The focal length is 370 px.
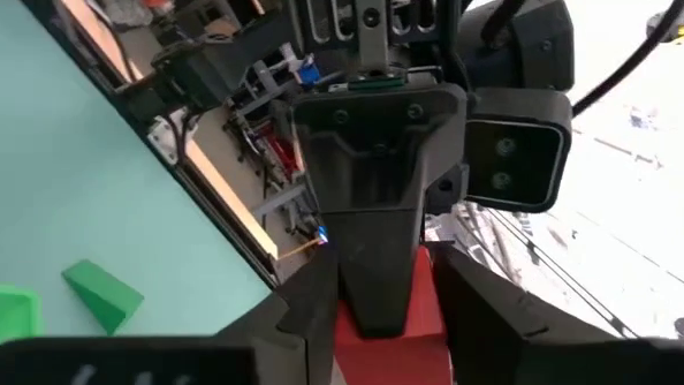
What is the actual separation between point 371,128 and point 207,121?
3.45 meters

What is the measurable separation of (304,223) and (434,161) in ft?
12.55

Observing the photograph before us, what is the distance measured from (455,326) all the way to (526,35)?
176 millimetres

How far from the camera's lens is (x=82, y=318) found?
0.922 feet

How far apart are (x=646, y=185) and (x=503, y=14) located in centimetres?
374.6

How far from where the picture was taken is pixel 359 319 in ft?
0.30

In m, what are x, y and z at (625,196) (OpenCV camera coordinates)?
(2.535, 0.036, 3.240)

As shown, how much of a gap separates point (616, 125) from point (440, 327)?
387.9 cm

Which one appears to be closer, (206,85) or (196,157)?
(206,85)

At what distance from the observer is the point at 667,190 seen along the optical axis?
286.8 cm

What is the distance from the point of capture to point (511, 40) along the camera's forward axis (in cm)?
20.2

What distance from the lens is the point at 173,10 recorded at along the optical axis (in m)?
2.91

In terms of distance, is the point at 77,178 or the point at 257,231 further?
the point at 257,231

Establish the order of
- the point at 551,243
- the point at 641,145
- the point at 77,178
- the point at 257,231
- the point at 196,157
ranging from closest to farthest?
the point at 77,178
the point at 196,157
the point at 257,231
the point at 641,145
the point at 551,243

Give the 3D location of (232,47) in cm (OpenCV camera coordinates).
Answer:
(-13.9, -18.3, 47.2)

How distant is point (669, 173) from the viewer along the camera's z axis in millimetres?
2818

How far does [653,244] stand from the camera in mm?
3140

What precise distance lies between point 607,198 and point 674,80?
1.21 m

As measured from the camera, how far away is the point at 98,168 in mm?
382

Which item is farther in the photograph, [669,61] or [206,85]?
[669,61]

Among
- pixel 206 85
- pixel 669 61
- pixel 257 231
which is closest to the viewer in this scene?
pixel 206 85

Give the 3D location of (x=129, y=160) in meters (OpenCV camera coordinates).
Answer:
(-0.249, -0.037, 0.437)

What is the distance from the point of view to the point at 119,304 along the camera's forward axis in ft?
0.96
